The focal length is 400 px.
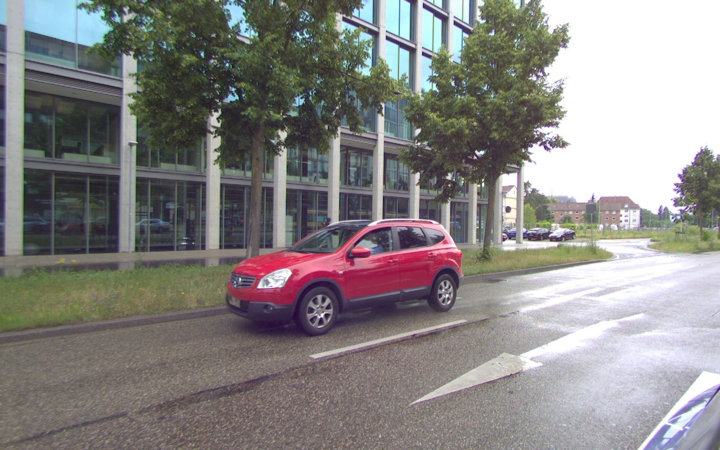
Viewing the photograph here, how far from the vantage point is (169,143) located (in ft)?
34.1

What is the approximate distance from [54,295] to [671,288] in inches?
548

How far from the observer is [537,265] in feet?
48.7

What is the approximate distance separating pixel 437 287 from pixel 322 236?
2.29 metres

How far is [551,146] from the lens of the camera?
56.0 ft

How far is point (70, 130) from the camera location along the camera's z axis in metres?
26.0

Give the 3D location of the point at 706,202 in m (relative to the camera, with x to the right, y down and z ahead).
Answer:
(35.99, -2.25, 42.33)

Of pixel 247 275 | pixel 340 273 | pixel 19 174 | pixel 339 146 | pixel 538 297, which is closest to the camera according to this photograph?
pixel 340 273

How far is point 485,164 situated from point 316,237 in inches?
446

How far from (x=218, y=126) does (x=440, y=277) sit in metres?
5.58

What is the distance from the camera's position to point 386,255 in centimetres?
641

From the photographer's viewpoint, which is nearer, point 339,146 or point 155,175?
point 155,175

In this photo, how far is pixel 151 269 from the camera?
1229cm

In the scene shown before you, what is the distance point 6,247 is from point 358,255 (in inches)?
609

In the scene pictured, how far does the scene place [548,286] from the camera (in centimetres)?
1021

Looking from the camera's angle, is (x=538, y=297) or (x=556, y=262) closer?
(x=538, y=297)

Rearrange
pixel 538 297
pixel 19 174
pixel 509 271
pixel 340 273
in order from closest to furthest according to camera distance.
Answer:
pixel 340 273 → pixel 538 297 → pixel 509 271 → pixel 19 174

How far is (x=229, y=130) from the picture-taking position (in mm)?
10495

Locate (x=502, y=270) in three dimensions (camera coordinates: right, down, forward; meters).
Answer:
(4.66, 1.44, 13.31)

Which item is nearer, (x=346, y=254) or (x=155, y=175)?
(x=346, y=254)

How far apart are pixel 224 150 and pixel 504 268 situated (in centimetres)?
951

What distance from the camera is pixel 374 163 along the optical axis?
27.1m

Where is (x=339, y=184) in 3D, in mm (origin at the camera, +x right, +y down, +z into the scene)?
(-1276, -2356, 24709)
